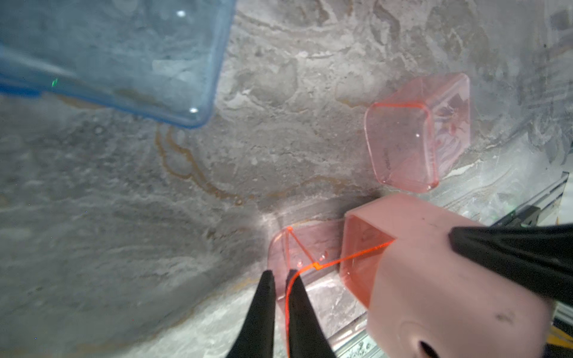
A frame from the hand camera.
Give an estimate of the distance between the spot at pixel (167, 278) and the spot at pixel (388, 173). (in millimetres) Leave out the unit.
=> 134
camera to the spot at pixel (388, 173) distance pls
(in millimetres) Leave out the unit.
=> 131
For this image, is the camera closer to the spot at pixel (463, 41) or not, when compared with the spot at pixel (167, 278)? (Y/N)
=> N
